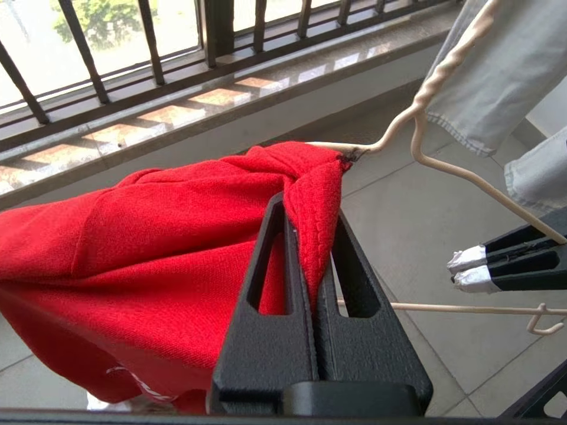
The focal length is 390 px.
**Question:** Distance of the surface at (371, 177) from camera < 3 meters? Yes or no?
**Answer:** Yes.

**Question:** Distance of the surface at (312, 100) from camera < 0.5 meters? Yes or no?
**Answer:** No.

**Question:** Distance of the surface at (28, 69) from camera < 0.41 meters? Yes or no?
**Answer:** No.

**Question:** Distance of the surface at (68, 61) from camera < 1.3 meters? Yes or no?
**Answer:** Yes.

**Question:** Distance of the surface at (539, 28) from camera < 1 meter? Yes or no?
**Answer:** Yes.

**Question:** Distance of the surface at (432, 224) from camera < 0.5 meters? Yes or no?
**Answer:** No.

